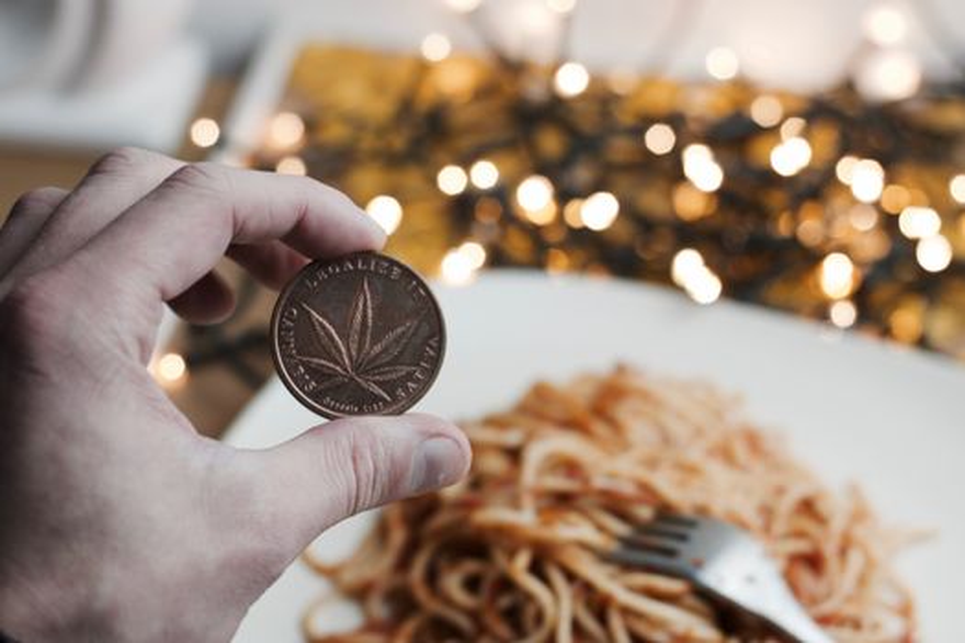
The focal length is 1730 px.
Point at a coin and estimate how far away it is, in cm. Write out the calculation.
Position in the image: (357, 337)
Edges: (272, 333), (443, 338)
Apparent span = √((443 - 272)² + (338 - 333)²) = 171 px
Physical span ≈ 3.9 cm
Distance from the camera = focal length · physical span / apparent span = 1730 · 3.9 / 171 = 39.5 cm
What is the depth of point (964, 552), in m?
0.508
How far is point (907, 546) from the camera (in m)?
0.511
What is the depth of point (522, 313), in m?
0.556
